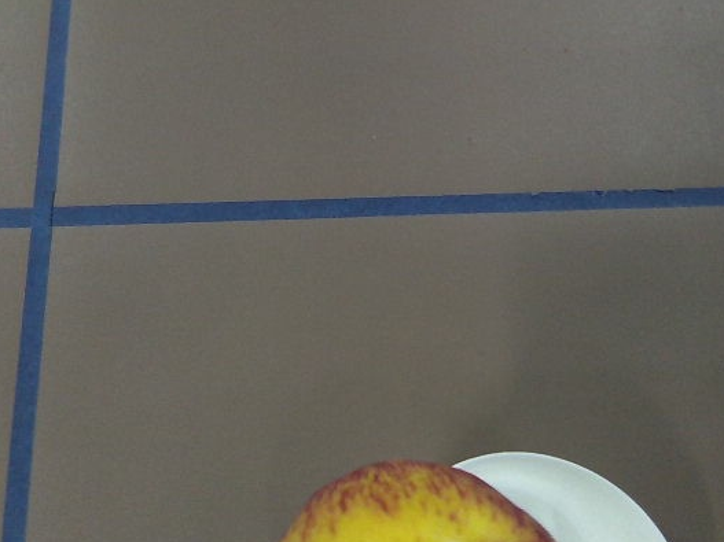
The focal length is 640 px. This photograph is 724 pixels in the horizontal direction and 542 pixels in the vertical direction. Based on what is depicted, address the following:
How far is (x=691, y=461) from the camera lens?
276mm

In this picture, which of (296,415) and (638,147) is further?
(638,147)

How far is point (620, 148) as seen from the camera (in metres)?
0.31

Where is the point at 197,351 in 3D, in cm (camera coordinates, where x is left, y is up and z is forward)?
(7.3, -3.6, 28.4)

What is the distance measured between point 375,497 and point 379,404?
0.443 ft

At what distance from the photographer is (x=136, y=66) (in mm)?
317

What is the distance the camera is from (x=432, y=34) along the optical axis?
324mm

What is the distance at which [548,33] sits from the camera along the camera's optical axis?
32.6 centimetres

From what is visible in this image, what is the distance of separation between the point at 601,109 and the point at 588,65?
0.03 metres

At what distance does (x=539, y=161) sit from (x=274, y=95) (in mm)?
133

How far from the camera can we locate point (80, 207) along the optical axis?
0.30m

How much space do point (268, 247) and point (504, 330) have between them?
114 mm

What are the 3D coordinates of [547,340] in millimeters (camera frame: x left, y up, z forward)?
(-84, -32, 287)

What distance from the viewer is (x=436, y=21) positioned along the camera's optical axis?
326 millimetres

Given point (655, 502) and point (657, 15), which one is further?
point (657, 15)

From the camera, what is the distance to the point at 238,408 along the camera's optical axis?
27.9 centimetres

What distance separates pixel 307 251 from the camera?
11.63 inches

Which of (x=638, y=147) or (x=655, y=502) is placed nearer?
(x=655, y=502)

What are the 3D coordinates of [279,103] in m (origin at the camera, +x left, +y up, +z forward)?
(0.040, 0.082, 0.314)

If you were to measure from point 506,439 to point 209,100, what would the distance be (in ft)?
0.69

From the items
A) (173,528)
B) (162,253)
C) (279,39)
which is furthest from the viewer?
(279,39)

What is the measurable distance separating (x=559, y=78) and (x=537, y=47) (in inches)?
0.80

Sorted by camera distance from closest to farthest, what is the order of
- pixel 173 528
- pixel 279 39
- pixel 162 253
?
pixel 173 528 → pixel 162 253 → pixel 279 39
